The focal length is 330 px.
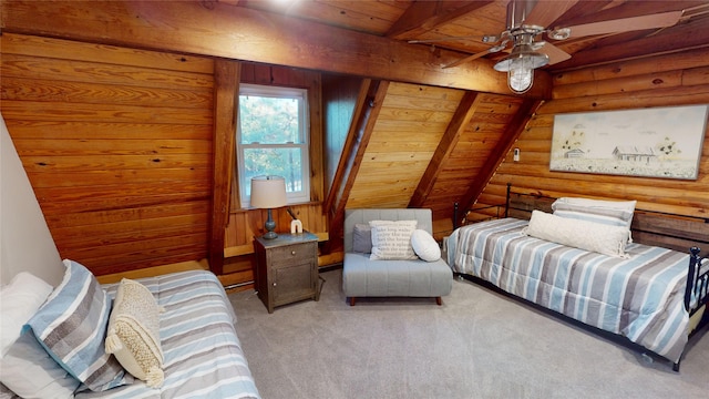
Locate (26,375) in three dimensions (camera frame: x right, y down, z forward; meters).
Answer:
(-1.13, 0.60, 1.14)

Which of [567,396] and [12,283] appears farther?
[567,396]

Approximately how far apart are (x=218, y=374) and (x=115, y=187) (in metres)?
1.61

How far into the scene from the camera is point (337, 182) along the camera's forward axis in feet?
10.6

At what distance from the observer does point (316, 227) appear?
11.6ft

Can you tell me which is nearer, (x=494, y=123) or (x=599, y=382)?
(x=599, y=382)

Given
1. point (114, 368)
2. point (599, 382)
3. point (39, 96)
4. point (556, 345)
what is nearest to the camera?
point (114, 368)

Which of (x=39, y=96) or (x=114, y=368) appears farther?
(x=39, y=96)

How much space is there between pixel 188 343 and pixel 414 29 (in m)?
2.18

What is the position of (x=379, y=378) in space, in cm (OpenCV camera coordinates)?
(15, 111, 206)

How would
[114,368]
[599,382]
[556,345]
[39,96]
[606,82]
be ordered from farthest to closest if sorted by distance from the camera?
[606,82], [556,345], [599,382], [39,96], [114,368]

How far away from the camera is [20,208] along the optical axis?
1889 mm

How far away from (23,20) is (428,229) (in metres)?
3.09

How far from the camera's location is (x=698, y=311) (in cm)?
231

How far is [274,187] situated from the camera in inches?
108

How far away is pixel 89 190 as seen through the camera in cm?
219

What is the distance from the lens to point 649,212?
9.75 feet

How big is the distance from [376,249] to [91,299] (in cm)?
212

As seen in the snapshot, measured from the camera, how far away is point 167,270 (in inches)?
118

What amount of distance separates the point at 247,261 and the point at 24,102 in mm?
2092

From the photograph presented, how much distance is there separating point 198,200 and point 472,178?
3.27 m

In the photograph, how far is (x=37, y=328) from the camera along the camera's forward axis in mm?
1164

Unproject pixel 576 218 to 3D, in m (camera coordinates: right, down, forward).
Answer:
(2.03, 0.18, 3.03)
